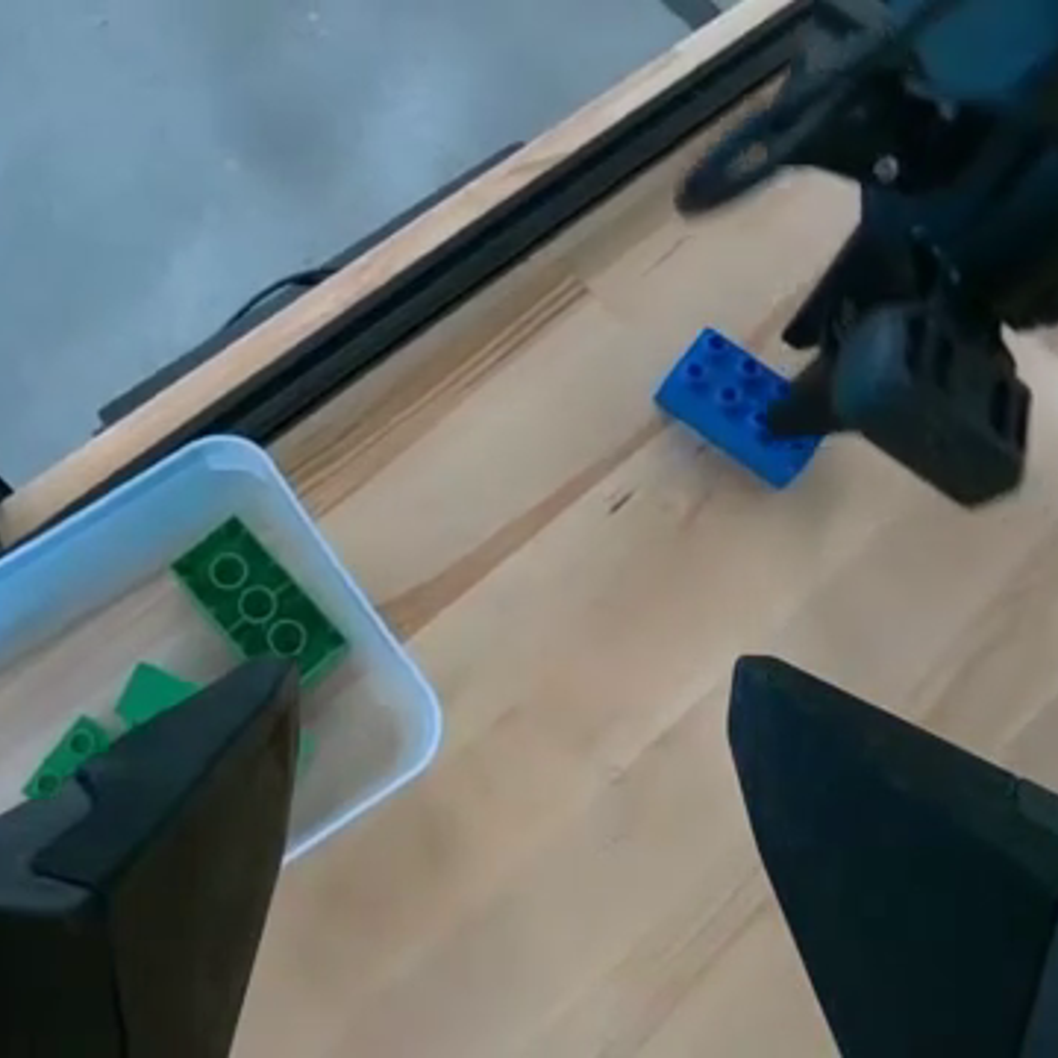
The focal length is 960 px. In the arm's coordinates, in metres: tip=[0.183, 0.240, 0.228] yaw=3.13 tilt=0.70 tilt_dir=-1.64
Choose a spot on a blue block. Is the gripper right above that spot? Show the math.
Blue block: at (721, 386)
Where the gripper would land: (444, 829)
Offset right in the picture ≈ 0.108 m
Offset up in the picture ≈ 0.166 m
Picture right, in the arm's axes = (cos(yaw), sin(yaw)) = (cos(3.13), sin(3.13)) = (-1.000, 0.012)
Picture up, in the arm's axes = (-sin(yaw), cos(yaw)) = (-0.012, -1.000)
Move = offset right × picture right + offset up × picture up = 0.108 × (-1.000, 0.012) + 0.166 × (-0.012, -1.000) = (-0.110, -0.165) m
Goal = tip + move = (0.183, 0.240) + (-0.110, -0.165) = (0.073, 0.075) m
Length of the move = √((-0.110)² + (-0.165)²) = 0.198 m
Lined up (within 0.02 m)? 0.198 ≥ 0.02, so no
